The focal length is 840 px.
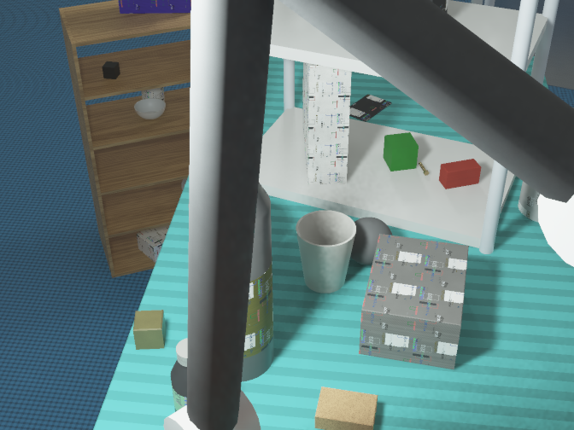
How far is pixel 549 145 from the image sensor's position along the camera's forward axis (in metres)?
0.455

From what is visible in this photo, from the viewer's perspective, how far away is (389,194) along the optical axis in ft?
4.191

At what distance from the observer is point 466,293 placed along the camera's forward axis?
44.26 inches

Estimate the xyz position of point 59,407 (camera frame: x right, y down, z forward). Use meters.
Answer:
(-0.593, 0.502, 2.171)

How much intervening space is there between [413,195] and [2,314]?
1600 millimetres

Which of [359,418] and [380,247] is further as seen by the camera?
[380,247]

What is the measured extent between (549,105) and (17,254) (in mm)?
2442

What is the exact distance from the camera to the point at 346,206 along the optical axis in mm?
1257

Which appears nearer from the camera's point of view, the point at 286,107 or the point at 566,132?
the point at 566,132

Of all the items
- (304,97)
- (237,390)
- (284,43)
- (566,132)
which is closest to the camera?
(566,132)

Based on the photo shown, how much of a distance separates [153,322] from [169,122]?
4.718ft

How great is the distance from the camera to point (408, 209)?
124.6 centimetres

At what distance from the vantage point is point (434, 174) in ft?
4.328

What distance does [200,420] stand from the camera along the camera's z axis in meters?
0.757

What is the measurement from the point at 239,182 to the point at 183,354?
0.354 meters

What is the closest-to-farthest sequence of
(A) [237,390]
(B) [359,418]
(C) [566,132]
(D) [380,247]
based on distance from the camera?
(C) [566,132], (A) [237,390], (B) [359,418], (D) [380,247]

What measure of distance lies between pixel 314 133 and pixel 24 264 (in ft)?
5.459

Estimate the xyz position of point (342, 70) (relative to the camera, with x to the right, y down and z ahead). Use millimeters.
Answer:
(78, -204, 1183)

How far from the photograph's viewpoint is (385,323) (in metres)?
0.995

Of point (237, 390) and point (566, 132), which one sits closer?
point (566, 132)

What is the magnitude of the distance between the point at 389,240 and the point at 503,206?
0.270 metres

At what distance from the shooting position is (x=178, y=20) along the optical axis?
7.273 feet

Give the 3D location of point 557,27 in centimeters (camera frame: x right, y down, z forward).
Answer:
(75.3, -52.2, 235.4)
